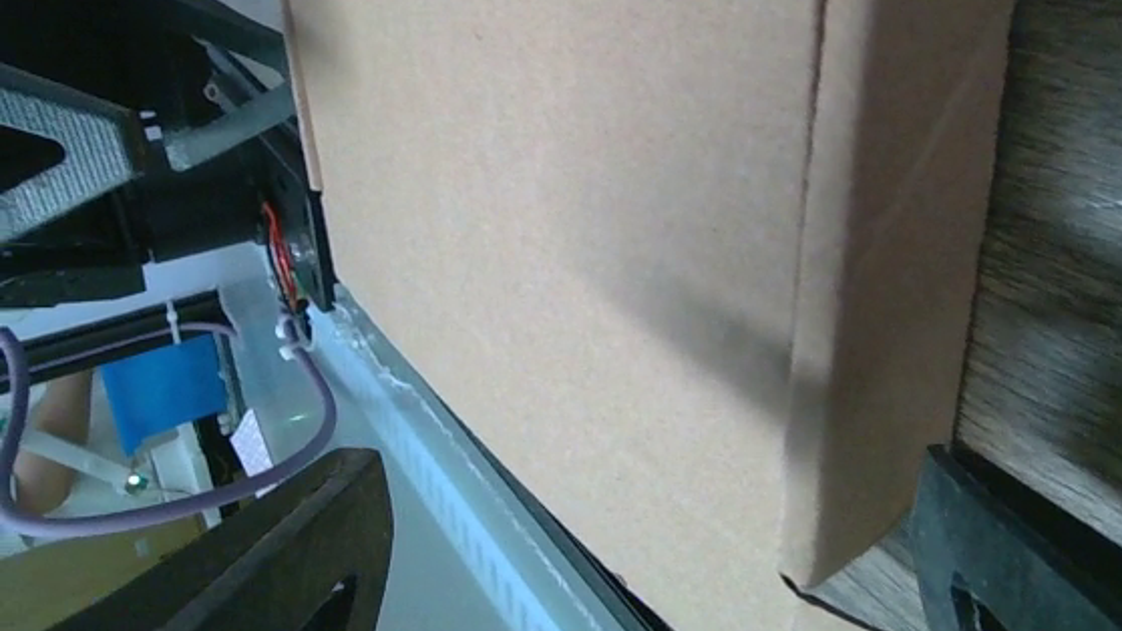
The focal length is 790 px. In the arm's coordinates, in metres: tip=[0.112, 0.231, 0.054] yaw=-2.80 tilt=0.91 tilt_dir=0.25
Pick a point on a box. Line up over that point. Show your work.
Box: pixel (650, 1)
Where the gripper would land: (746, 444)
Error right in the image ≈ -0.019 m
Error up in the image ≈ 0.055 m
Image right, in the arm's axes = (cos(yaw), sin(yaw)) = (cos(-2.80), sin(-2.80)) = (-0.942, -0.335)
Image up, in the arm's axes = (-sin(yaw), cos(yaw)) = (0.335, -0.942)
Move = error right * image right + error up * image up = -0.019 * (-0.942, -0.335) + 0.055 * (0.335, -0.942) = (0.036, -0.045) m
New position = tip + move = (0.112, 0.231) + (0.036, -0.045) = (0.148, 0.186) m
Distance to move = sqrt(0.036^2 + (-0.045)^2) = 0.058 m
Lined up before moving (within 0.02 m)? 0.058 >= 0.02, so no
